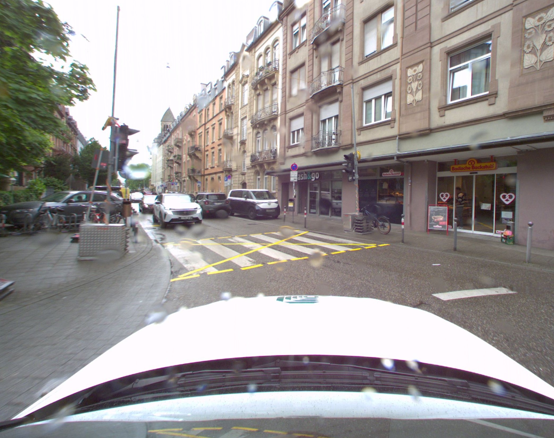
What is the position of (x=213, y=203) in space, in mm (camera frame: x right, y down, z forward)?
(-3910, -970, 16321)

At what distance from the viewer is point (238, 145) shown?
27399 millimetres

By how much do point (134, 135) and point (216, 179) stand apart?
27871 millimetres

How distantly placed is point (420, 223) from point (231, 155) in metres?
23.5

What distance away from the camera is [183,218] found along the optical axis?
12396 millimetres

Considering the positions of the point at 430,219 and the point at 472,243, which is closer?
the point at 472,243

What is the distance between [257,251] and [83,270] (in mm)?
3909

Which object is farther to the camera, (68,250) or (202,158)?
(202,158)

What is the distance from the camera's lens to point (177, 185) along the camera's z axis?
48.5 m

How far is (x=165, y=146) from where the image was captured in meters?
60.2

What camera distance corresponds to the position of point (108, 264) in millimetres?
6185

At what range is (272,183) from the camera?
22107 millimetres

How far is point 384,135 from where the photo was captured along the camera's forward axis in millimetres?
11931

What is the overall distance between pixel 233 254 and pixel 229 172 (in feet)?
78.9

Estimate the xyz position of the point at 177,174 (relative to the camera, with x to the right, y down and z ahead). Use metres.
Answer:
(-20.16, -9.02, 53.43)

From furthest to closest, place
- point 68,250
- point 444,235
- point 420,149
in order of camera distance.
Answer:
point 420,149, point 444,235, point 68,250

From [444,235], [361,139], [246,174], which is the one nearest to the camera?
[444,235]

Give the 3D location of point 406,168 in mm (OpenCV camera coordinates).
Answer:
(5684, -2193, 10871)

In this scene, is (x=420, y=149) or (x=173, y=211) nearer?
(x=420, y=149)

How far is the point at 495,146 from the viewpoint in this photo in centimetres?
725

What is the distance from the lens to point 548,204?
7.08 m

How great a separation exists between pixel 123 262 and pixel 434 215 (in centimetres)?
1030

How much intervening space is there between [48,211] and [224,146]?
23.2 meters
